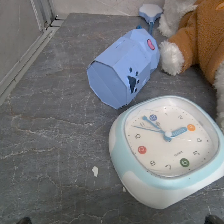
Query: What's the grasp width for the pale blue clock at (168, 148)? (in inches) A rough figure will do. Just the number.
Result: 4
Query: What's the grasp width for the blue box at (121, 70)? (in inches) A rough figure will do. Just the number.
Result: 2
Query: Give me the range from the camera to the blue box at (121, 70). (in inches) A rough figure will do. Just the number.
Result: 7
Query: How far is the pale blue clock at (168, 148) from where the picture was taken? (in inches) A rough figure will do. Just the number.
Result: 6
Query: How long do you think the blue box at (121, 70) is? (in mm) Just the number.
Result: 98
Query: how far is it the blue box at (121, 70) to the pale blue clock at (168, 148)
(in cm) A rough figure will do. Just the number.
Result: 9
